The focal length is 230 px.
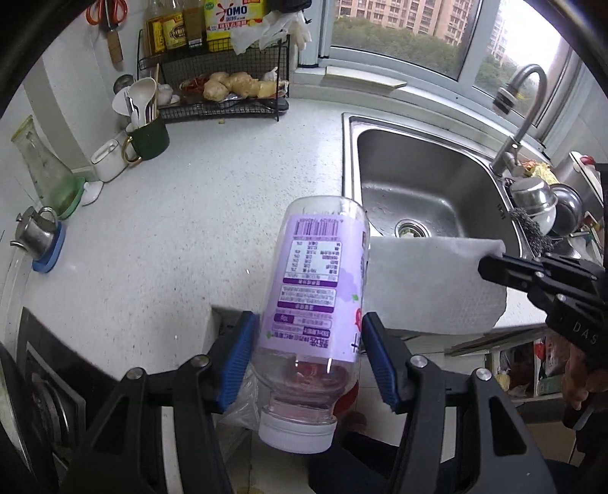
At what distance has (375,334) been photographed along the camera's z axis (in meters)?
0.09

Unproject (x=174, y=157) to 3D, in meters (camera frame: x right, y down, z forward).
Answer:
(-0.266, -0.200, 0.387)

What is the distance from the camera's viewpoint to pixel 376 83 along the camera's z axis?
445mm

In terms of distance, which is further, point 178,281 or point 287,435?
point 178,281

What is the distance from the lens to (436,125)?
498 millimetres

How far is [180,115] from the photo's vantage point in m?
0.43

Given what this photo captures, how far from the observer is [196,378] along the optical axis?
64 millimetres

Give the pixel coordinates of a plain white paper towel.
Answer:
[429, 281]

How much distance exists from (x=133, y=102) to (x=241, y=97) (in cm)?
23.7

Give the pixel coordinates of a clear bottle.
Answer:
[315,289]

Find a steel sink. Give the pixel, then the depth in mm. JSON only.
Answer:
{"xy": [426, 179], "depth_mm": 531}

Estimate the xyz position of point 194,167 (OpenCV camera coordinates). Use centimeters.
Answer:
(-20.5, -16.4, 37.2)

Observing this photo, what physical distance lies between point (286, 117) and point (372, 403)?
1054mm

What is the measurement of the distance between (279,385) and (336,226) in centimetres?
7.9

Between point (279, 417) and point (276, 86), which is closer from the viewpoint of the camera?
point (279, 417)

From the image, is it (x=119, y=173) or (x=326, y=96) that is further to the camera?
(x=326, y=96)

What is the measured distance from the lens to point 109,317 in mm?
227

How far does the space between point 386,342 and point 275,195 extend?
0.30 meters

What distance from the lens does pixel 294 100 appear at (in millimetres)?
515

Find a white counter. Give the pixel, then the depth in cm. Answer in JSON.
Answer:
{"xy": [213, 198], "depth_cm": 33.5}

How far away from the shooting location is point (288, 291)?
0.10 metres
